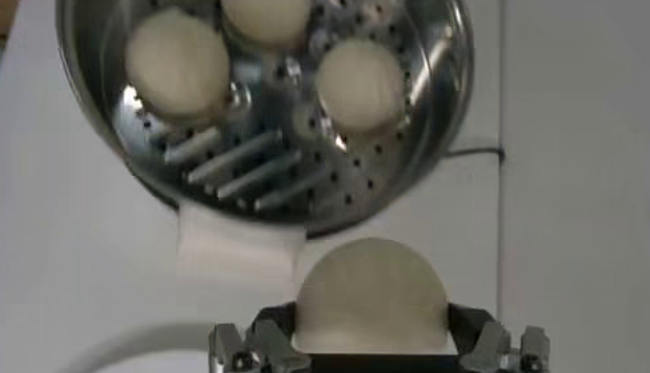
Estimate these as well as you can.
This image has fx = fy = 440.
the spot at (281, 20) z distance from camera ... 15 in
range to the spot at (160, 360) ... 17 in
the spot at (227, 217) depth estimate ... 12 in
